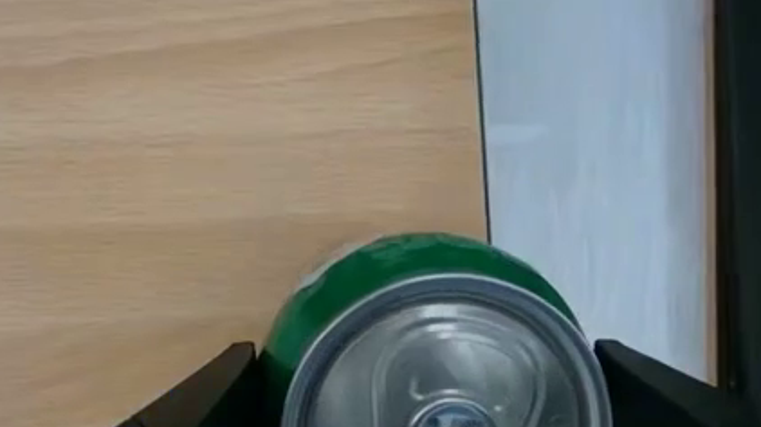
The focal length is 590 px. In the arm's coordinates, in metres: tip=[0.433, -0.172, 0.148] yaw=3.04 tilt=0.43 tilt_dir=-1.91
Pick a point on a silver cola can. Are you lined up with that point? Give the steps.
Silver cola can: pixel (437, 418)
Where the gripper would land: (421, 377)
Offset right in the image ≈ -0.004 m
Offset up in the image ≈ -0.002 m
Image right, in the arm's axes = (cos(yaw), sin(yaw)) = (cos(3.04), sin(3.04)) = (-0.995, 0.101)
Image up, in the arm's axes = (-sin(yaw), cos(yaw)) = (-0.101, -0.995)
Move = offset right · image right + offset up · image up = -0.004 · (-0.995, 0.101) + (-0.002) · (-0.101, -0.995) = (0.004, 0.002) m
New position = tip + move = (0.433, -0.172) + (0.004, 0.002) = (0.437, -0.170) m
Length of the move = √(0.004² + 0.002²) = 0.004 m
Lined up (within 0.02 m)? 0.004 < 0.02, so yes
